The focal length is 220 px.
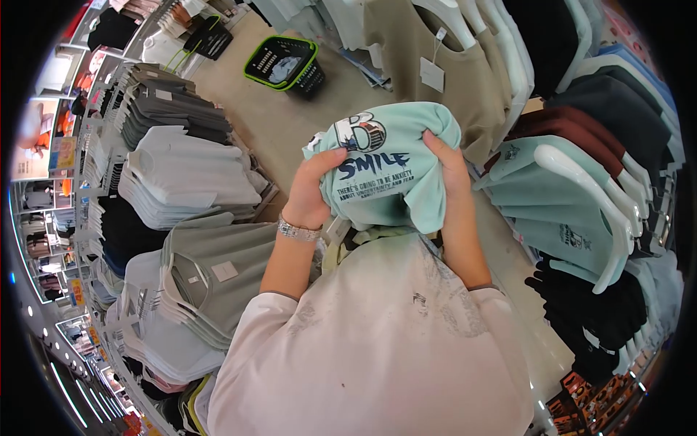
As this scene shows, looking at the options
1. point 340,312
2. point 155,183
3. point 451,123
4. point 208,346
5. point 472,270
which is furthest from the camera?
point 155,183

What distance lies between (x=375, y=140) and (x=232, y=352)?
342mm

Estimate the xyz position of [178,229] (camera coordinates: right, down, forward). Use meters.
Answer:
(-0.560, 0.033, 0.572)

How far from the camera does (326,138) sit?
248 mm

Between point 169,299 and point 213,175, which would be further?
point 213,175

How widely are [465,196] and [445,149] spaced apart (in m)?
0.07

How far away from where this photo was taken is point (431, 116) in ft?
0.75

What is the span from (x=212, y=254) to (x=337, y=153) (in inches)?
24.87

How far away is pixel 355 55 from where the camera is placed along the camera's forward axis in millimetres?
1255

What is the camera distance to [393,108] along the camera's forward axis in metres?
0.23

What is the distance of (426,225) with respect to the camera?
299 mm

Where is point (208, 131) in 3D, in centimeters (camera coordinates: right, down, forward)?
(-81.3, -50.2, 102.1)

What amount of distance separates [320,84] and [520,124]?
1.34 metres

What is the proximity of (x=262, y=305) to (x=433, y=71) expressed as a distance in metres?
0.64

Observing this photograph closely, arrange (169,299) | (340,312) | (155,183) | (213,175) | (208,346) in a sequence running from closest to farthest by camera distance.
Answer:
(340,312)
(169,299)
(208,346)
(155,183)
(213,175)

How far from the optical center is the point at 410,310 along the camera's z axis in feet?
0.81

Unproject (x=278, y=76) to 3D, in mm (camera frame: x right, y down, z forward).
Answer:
(-534, -1064, 1356)

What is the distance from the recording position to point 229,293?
0.60m

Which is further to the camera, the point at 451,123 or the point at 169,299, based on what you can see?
the point at 169,299

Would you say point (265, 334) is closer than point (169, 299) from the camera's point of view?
Yes

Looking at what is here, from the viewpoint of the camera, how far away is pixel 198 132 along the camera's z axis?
0.93 m

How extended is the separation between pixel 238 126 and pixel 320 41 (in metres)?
1.08

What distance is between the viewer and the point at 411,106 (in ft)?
0.73
